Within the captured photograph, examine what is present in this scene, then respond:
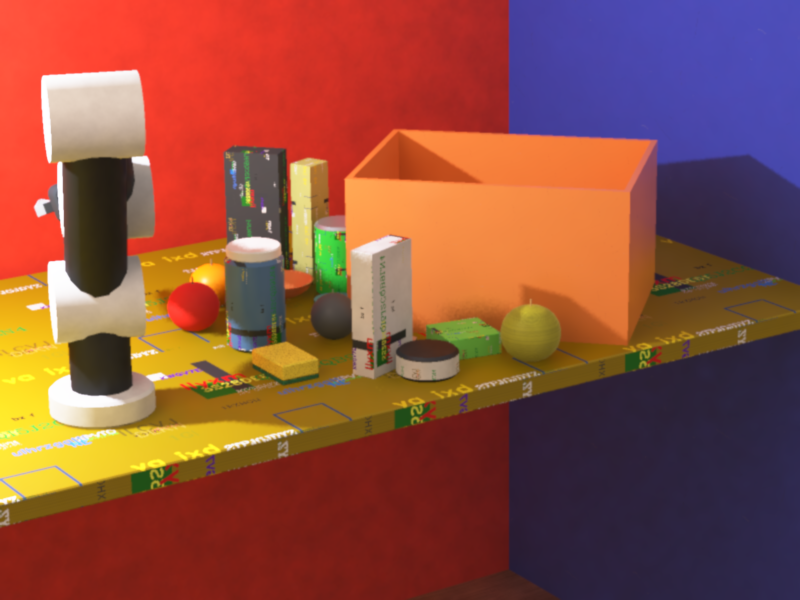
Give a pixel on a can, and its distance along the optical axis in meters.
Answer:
[427,360], 3.051 meters

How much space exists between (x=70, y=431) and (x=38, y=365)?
266 millimetres

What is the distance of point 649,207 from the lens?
3358 mm

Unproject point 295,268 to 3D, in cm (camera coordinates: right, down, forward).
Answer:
(-15.8, -4.8, 349.7)

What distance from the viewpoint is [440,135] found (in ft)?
11.396

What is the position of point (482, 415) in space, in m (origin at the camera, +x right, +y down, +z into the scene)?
(0.148, 0.207, 4.142)

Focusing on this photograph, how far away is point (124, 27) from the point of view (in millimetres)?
3554

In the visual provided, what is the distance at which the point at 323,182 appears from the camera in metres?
3.464

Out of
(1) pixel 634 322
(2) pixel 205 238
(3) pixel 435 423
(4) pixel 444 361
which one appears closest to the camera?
(4) pixel 444 361

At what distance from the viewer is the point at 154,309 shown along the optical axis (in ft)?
11.095

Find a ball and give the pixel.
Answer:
(332, 316)

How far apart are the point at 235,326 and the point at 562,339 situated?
45.5 cm

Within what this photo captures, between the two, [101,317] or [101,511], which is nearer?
[101,317]

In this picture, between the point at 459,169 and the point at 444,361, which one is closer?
the point at 444,361

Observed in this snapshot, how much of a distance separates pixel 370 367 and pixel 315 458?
2.979 ft

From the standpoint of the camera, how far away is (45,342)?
3245 millimetres

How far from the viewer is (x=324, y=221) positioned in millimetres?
3416

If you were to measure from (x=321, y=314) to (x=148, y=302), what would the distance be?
13.27 inches

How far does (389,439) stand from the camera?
403.9 cm
